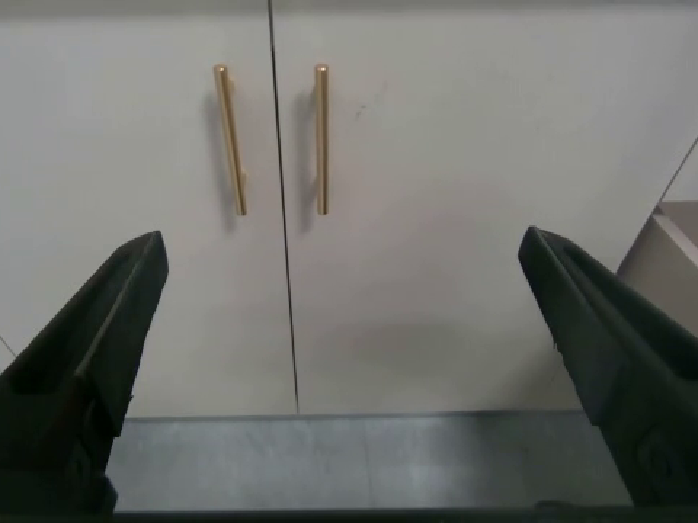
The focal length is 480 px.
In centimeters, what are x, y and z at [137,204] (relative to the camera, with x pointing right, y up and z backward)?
(-21.4, 5.8, -46.7)

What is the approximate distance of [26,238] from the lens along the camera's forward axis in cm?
47.9

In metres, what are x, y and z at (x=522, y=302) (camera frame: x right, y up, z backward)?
(0.226, -0.054, -0.646)

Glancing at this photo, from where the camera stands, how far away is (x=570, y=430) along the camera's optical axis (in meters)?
0.937

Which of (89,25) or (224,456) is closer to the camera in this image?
(89,25)

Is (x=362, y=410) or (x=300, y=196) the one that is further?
(x=362, y=410)

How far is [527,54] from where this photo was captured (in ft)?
1.340

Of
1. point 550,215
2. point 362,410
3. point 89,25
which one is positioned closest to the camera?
point 89,25

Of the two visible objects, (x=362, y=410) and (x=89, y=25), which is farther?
(x=362, y=410)

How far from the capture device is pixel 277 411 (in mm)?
796

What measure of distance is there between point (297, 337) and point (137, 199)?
291 millimetres

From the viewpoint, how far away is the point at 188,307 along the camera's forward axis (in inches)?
23.03

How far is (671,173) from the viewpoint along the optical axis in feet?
1.713

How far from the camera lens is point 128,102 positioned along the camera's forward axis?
0.394 m

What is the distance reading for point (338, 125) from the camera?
17.15 inches

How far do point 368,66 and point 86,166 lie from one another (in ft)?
0.900

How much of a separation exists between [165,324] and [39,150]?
26.6 cm

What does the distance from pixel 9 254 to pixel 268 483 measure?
0.579 m

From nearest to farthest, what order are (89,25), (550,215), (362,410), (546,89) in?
(89,25), (546,89), (550,215), (362,410)

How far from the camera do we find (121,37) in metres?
0.356

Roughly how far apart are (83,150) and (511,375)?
67.4cm

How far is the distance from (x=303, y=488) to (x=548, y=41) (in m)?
0.770

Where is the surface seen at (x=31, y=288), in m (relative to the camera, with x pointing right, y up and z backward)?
(-0.374, -0.031, -0.530)
